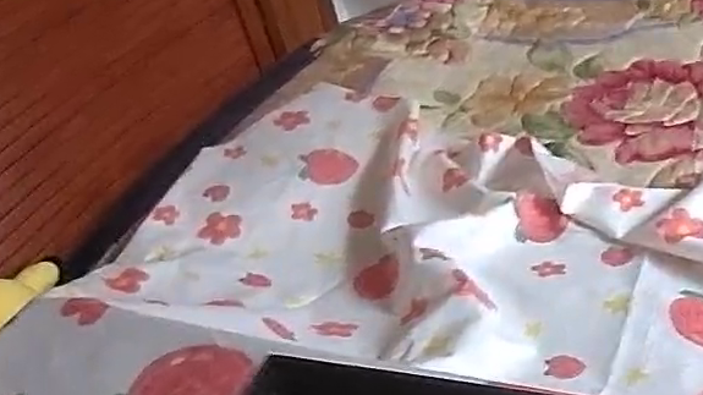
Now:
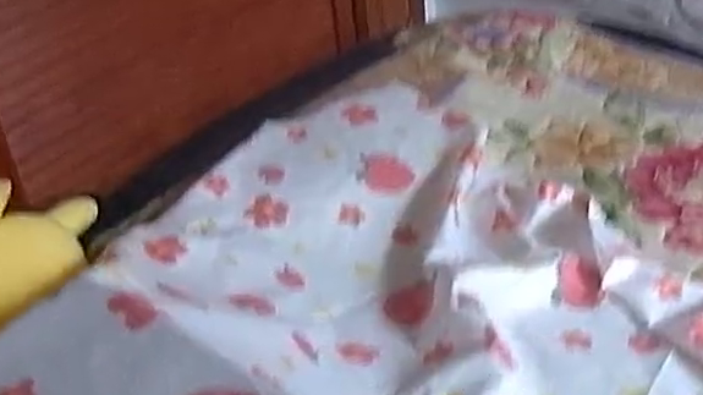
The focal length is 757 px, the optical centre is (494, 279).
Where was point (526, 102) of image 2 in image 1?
[451, 69]
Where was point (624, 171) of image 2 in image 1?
[561, 107]
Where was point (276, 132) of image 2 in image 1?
[214, 154]
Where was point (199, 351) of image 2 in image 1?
[154, 326]
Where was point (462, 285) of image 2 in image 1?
[423, 242]
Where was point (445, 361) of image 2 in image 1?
[422, 314]
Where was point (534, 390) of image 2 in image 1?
[519, 324]
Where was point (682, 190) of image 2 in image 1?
[622, 110]
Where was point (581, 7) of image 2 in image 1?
out of view
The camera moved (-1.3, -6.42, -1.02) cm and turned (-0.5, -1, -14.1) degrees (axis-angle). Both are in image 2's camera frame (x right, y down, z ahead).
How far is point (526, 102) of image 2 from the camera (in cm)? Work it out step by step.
In image 1: (451, 69)
Lens distortion: small
Corrected for the turn = (451, 69) rotated by (0.5, 1, 14.1) degrees = (517, 59)
Disparity in y = 59 - 102 = -43 px
Pixels from centre = 59 - 279 = -220 px
Depth = (focal length · move down - pixels from centre · move ahead) / disparity = (757 · (-6.42) - (-220) · (-1.02)) / (-43) = (-4859.94 - 224.4) / (-43) = -5084.34 / (-43) = 118.2 cm
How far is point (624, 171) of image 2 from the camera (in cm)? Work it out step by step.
In image 1: (561, 107)
Lens distortion: small
Corrected for the turn = (561, 107) rotated by (0.5, 1, 14.1) degrees = (615, 123)
Disparity in y = 123 - 171 = -48 px
Pixels from centre = 123 - 279 = -156 px
Depth = (focal length · move down - pixels from centre · move ahead) / disparity = (757 · (-6.42) - (-156) · (-1.02)) / (-48) = (-4859.94 - 159.12) / (-48) = -5019.06 / (-48) = 104.6 cm
